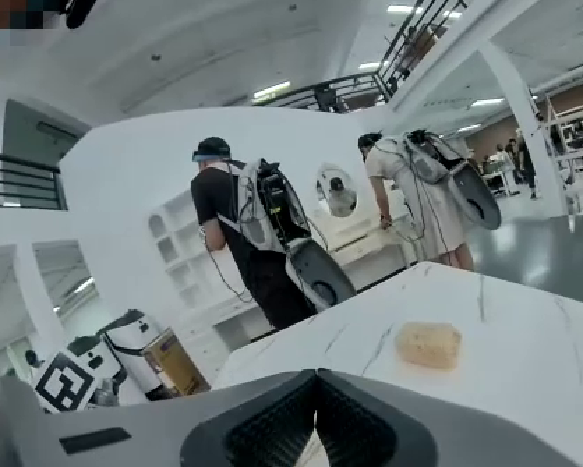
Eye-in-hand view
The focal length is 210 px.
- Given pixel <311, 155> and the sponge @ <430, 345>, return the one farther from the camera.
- Pixel <311, 155>
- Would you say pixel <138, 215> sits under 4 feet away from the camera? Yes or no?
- No
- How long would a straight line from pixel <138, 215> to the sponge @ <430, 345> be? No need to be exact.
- ~8 feet
